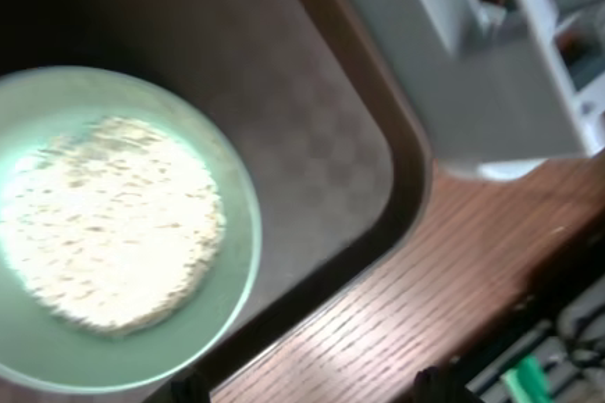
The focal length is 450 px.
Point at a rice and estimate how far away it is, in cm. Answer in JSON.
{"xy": [111, 223], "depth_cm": 19.7}
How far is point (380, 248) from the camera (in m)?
0.230
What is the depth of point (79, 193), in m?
0.193
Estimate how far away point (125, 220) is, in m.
0.198
